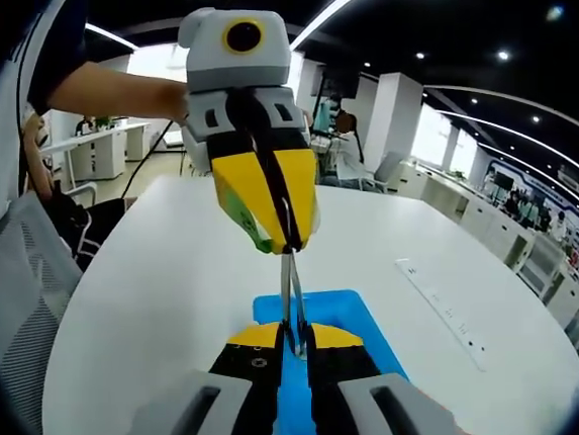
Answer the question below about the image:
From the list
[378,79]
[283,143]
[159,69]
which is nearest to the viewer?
[283,143]

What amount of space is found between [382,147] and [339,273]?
398.9 centimetres

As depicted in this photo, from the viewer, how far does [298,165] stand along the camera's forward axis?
0.328ft

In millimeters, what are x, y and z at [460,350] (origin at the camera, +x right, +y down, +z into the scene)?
(258, 198, 196)

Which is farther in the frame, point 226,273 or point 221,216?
point 221,216

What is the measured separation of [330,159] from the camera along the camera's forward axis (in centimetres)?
222.9

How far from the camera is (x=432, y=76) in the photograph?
2648mm

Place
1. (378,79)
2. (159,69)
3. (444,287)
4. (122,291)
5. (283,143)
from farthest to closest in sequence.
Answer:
(378,79) → (159,69) → (444,287) → (122,291) → (283,143)

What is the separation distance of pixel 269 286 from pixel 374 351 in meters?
0.17

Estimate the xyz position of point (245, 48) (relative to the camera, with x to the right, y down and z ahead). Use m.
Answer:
(-0.033, -0.121, 0.114)

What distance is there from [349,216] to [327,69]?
163.6 cm

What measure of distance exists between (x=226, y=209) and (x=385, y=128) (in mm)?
4269

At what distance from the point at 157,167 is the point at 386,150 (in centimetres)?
411.4

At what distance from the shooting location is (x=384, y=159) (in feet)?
6.96

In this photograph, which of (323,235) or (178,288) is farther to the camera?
(323,235)

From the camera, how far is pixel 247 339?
8.4cm

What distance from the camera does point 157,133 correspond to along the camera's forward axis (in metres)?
3.48

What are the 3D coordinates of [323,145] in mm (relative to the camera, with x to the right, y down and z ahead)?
(349, -749, 2104)

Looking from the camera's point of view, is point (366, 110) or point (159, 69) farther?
point (366, 110)

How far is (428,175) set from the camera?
2474 millimetres

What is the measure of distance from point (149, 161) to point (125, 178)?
37.72 inches

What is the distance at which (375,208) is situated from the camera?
0.68 m

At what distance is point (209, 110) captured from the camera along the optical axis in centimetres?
11.8
